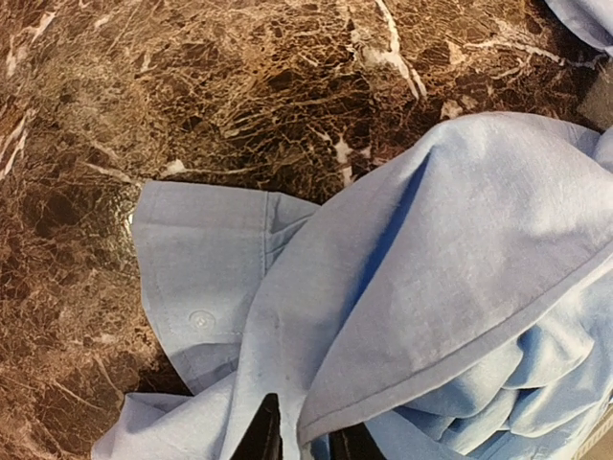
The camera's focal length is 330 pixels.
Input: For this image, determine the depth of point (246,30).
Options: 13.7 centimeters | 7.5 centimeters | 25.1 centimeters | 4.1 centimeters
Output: 13.7 centimeters
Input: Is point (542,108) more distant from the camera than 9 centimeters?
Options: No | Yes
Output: Yes
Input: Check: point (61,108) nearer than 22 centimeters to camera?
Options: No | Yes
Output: Yes
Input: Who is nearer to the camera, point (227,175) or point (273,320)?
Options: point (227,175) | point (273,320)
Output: point (273,320)
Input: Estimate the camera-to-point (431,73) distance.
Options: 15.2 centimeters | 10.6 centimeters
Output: 15.2 centimeters
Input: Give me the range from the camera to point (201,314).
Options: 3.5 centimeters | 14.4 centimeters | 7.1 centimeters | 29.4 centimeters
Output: 14.4 centimeters
